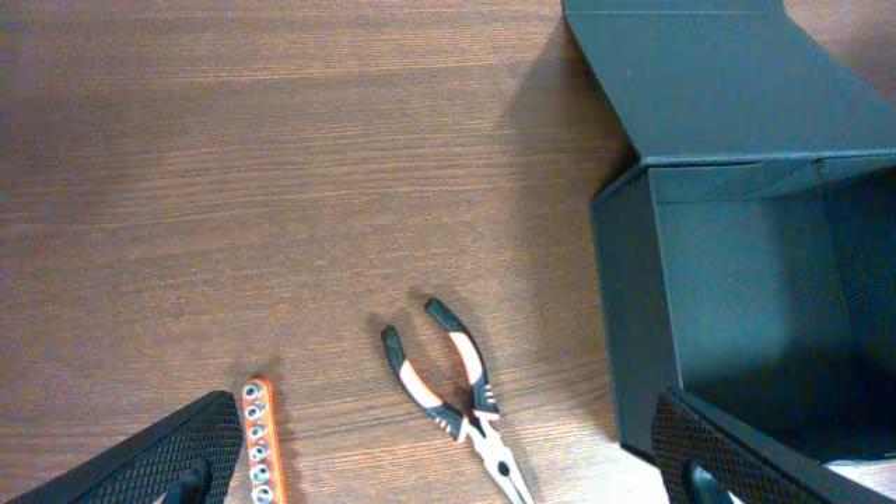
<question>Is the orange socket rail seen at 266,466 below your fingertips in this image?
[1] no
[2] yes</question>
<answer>[2]</answer>
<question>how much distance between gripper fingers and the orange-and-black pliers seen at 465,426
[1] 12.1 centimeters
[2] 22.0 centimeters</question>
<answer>[2]</answer>
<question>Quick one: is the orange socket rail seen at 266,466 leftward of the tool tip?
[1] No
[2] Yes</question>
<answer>[2]</answer>
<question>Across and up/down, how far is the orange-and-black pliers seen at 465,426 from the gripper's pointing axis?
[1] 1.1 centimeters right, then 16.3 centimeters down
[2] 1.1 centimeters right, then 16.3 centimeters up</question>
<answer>[1]</answer>
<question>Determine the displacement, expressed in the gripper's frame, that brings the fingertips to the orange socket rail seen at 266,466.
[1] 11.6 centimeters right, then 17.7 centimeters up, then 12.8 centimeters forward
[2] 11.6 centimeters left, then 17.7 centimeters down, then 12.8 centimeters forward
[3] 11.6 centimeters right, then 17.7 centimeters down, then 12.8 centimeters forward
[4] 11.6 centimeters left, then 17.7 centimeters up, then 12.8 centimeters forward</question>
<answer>[2]</answer>
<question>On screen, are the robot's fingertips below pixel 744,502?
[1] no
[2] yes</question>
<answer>[1]</answer>
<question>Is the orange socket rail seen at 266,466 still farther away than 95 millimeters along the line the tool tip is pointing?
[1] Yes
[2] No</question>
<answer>[1]</answer>
